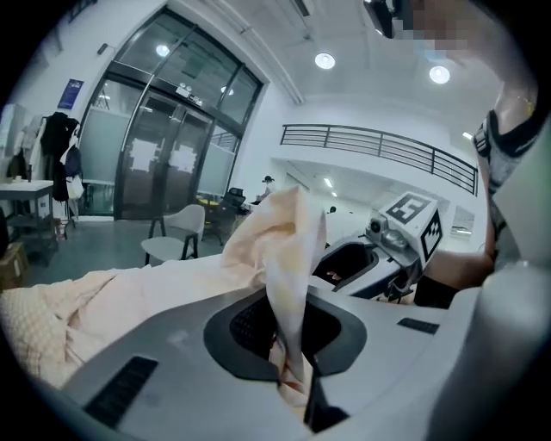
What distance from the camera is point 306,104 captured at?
11.974 ft

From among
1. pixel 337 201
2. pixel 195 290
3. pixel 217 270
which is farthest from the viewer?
pixel 337 201

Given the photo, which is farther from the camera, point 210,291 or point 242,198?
point 242,198

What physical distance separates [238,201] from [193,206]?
1.414 metres

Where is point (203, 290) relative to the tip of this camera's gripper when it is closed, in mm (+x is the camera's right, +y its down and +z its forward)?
(-237, 161, 227)

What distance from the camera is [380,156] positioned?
266.3 cm

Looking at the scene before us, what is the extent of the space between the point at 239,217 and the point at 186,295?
2666 millimetres

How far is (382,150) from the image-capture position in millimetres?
2628

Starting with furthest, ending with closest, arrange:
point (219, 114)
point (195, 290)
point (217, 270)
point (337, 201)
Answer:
point (337, 201)
point (219, 114)
point (217, 270)
point (195, 290)

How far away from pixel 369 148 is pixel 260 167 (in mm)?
3209

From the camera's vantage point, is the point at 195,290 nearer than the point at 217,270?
Yes

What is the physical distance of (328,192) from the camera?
265.08 inches

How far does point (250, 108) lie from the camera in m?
3.103

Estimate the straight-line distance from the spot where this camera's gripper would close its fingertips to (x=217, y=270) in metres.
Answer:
0.448

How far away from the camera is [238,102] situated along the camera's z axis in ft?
9.036

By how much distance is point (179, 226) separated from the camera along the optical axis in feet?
3.679

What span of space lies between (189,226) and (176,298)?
105.7 centimetres

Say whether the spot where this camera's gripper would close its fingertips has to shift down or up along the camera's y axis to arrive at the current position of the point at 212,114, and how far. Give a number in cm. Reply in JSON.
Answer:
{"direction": "up", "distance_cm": 251.1}

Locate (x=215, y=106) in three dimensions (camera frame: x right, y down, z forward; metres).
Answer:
(-1.529, -2.780, 2.364)

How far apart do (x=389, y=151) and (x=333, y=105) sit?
2304mm

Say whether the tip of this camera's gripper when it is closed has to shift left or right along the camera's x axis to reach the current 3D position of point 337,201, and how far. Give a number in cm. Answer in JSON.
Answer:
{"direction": "right", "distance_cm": 311.4}

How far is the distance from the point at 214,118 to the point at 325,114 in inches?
129.54

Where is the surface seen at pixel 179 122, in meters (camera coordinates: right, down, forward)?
(-2.001, -1.981, 1.867)

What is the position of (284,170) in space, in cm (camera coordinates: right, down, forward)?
(23.5, -202.9, 500.8)

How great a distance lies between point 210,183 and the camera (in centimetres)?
306.6

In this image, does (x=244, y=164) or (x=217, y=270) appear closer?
(x=217, y=270)

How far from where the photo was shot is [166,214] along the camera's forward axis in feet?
7.662
